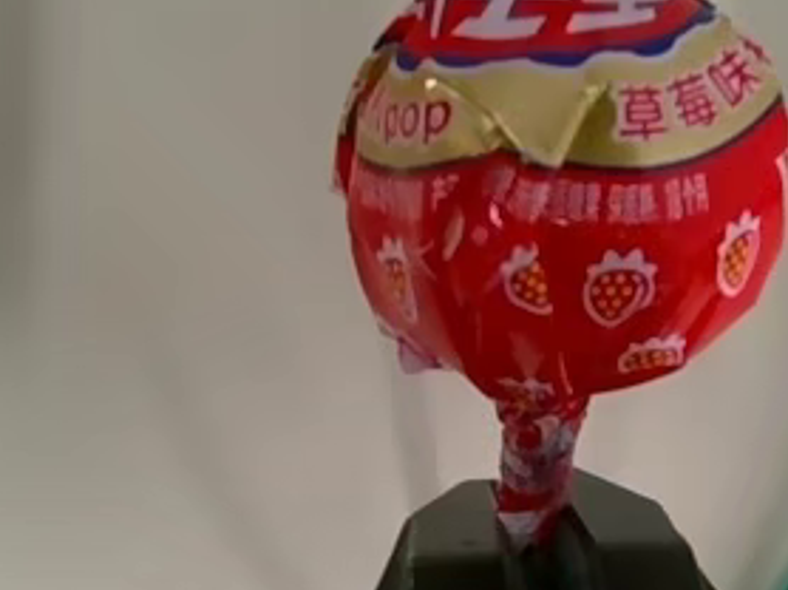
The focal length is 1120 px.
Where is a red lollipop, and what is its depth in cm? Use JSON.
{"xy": [565, 194], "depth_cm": 7.4}
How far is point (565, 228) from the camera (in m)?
0.074
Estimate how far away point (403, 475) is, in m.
0.141
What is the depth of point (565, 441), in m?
0.087
